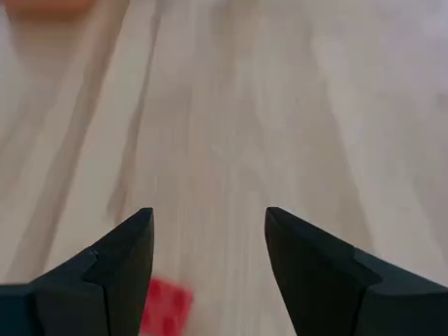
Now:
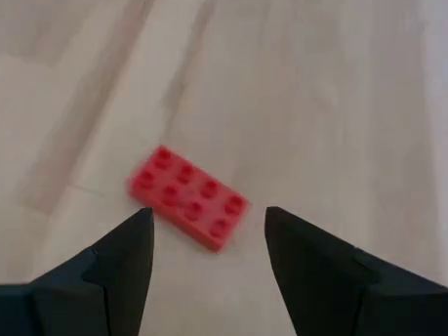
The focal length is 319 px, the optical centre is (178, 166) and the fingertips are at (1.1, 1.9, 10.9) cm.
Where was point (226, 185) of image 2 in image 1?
[169, 282]
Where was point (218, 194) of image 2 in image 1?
[163, 293]
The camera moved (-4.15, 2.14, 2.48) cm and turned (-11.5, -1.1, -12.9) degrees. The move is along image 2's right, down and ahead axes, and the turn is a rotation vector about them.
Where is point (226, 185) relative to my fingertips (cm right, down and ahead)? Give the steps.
Match in image 1: (169, 282)
Lens distortion: small
Without the rotation = (169, 282) rotated by (11.5, 1.1, 12.9) degrees = (158, 210)
Disparity in x = 158 - 226 = -68 px
Pixels from centre = 158 - 178 = -20 px
Depth = (focal length * move right - pixels from centre * move ahead) / disparity = (319 * (-4.15) - (-20) * 2.48) / (-68) = (-1323.85 - (-49.6)) / (-68) = -1274.25 / (-68) = 18.7 cm
Right of the camera = (x - centre x) * depth / focal length = (226 - 178) * 18.7 / 319 = 2.8 cm
Down from the camera = (y - centre y) * depth / focal length = (185 - 166) * 18.7 / 319 = 1.1 cm
From the fingertips = (right, down, depth) - fingertips = (2.8, 1.1, 18.7) - (1.1, 1.9, 10.9) = (1.7, -0.8, 7.8) cm
Between the fingers? no
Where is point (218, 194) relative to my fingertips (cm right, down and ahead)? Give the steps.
Match in image 1: (163, 293)
Lens distortion: small
Without the rotation = (163, 293) rotated by (11.5, 1.1, 12.9) degrees = (150, 218)
Disparity in x = 150 - 218 = -68 px
Pixels from centre = 150 - 178 = -28 px
Depth = (focal length * move right - pixels from centre * move ahead) / disparity = (319 * (-4.15) - (-28) * 2.48) / (-68) = (-1323.85 - (-69.44)) / (-68) = -1254.41 / (-68) = 18.4 cm
Right of the camera = (x - centre x) * depth / focal length = (218 - 178) * 18.4 / 319 = 2.3 cm
Down from the camera = (y - centre y) * depth / focal length = (194 - 166) * 18.4 / 319 = 1.6 cm
From the fingertips = (right, down, depth) - fingertips = (2.3, 1.6, 18.4) - (1.1, 1.9, 10.9) = (1.2, -0.3, 7.5) cm
Between the fingers? no
